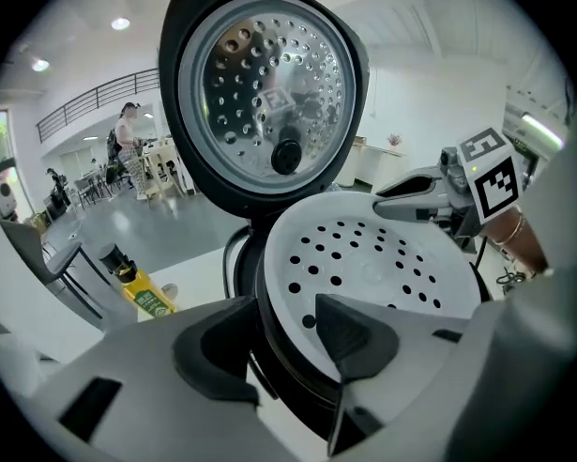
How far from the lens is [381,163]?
1.72m

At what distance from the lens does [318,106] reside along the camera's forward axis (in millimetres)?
144

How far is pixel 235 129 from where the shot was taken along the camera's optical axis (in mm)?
110

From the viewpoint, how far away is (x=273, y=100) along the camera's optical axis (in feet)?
0.37

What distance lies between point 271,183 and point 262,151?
42mm

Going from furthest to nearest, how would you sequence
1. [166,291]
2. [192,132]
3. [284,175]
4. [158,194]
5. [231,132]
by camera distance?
[158,194], [166,291], [284,175], [231,132], [192,132]

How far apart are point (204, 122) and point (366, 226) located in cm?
19.9

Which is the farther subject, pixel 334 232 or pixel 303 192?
pixel 303 192

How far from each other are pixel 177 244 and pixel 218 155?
1.44 meters

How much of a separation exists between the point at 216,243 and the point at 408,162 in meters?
2.78

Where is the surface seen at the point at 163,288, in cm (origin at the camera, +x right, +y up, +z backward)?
(-31.8, -15.1, -27.6)

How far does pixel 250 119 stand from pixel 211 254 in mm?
377

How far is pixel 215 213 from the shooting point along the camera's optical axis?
152.3cm

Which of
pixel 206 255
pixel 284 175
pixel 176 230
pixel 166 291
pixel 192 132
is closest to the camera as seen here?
pixel 192 132

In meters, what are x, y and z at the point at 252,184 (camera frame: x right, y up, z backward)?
(-0.041, 0.053, -0.154)

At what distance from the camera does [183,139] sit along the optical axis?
8.1 cm

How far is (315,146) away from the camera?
18.7 cm

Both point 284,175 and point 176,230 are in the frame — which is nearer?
point 284,175

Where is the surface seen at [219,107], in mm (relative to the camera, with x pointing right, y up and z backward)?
(-58, 104, -88)

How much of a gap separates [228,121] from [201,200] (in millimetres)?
1988

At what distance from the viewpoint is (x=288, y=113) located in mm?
131

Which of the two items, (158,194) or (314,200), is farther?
(158,194)

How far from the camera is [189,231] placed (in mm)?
1279
